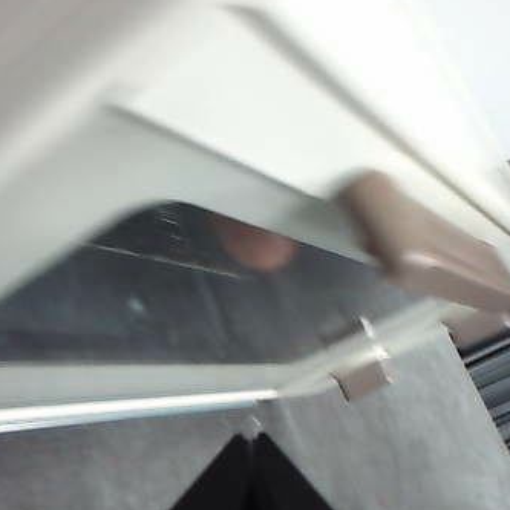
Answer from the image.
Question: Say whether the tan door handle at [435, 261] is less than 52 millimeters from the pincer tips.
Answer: No.

